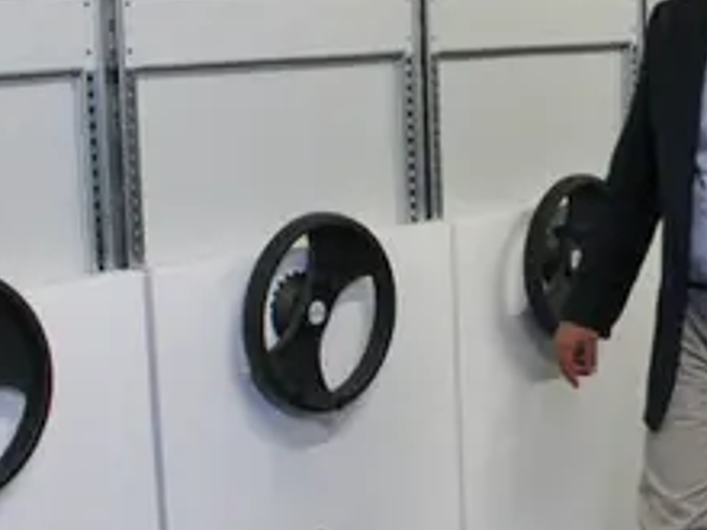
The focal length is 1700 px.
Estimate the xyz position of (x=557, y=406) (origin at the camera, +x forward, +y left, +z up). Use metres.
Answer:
(3.68, -0.44, -0.31)

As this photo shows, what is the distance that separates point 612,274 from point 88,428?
965mm

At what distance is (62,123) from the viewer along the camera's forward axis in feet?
9.61

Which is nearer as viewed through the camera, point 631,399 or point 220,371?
point 220,371

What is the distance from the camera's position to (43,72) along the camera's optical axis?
287cm

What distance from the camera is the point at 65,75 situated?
2.92m

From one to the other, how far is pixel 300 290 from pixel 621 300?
1.95 feet

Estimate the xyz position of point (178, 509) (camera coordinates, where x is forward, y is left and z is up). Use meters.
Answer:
(3.01, 0.29, -0.41)

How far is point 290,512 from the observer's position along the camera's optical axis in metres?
3.20

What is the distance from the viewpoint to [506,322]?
3560 millimetres

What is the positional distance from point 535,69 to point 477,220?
44 cm

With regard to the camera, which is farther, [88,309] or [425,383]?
[425,383]

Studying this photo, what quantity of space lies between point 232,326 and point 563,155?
108 centimetres

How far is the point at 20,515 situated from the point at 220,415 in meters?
0.42

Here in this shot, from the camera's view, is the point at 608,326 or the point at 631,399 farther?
the point at 631,399

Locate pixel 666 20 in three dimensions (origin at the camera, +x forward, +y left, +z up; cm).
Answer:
(301, -56, 44)

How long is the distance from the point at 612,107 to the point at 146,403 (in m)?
1.50

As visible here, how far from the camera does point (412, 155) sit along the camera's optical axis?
348 centimetres

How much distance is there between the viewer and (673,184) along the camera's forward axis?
9.57 ft

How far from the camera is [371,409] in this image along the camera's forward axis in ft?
10.9

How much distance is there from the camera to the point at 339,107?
3.34 meters
